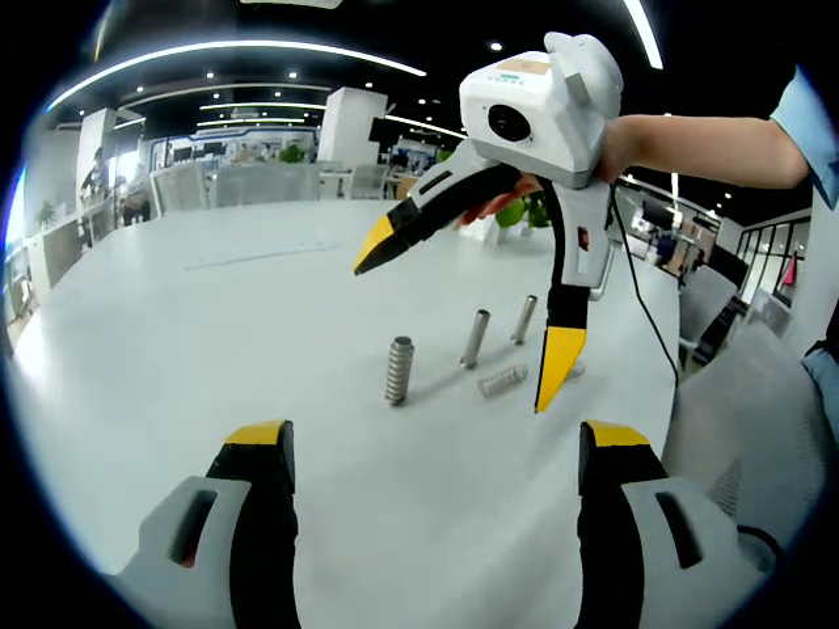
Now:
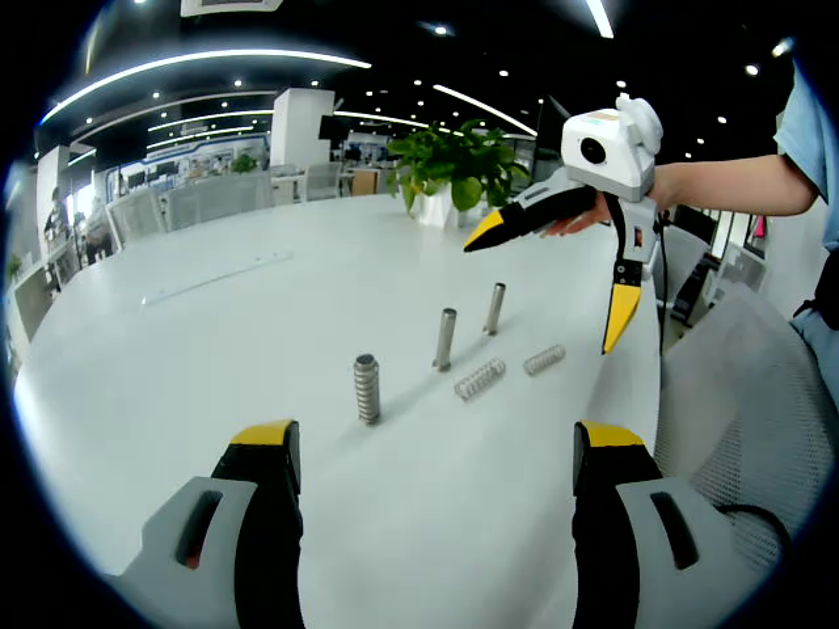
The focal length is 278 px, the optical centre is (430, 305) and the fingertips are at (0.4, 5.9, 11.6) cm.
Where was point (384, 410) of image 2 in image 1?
[410, 395]
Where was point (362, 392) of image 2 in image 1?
[394, 372]
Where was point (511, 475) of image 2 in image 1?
[522, 470]
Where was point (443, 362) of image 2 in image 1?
[471, 360]
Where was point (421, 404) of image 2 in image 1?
[445, 395]
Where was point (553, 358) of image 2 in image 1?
[574, 372]
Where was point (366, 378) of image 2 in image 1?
[401, 358]
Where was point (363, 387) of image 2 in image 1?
[397, 367]
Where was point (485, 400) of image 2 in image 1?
[505, 401]
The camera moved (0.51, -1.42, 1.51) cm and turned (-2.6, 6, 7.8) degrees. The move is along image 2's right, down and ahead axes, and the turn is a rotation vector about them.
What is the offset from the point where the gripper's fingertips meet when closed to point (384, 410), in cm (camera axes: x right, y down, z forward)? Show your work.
Match in image 1: (410, 395)
Lens distortion: too large to triangulate
Estimated depth ~ 19.5 cm
Right of the camera ~ -3.4 cm
Down from the camera ~ 7.9 cm
From the fingertips = (right, down, depth) - fingertips = (-3.4, 7.9, 19.5) - (0.4, 5.9, 11.6) = (-3.8, 2.0, 7.9) cm
Would closing now pinch that exact spot? no
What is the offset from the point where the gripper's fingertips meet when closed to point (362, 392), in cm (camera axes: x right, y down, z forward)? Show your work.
Match in image 1: (394, 372)
Lens distortion: too large to triangulate
Estimated depth ~ 16.5 cm
Right of the camera ~ -4.3 cm
Down from the camera ~ 5.5 cm
From the fingertips = (right, down, depth) - fingertips = (-4.3, 5.5, 16.5) - (0.4, 5.9, 11.6) = (-4.7, -0.4, 4.9) cm
Would closing now pinch that exact spot? no
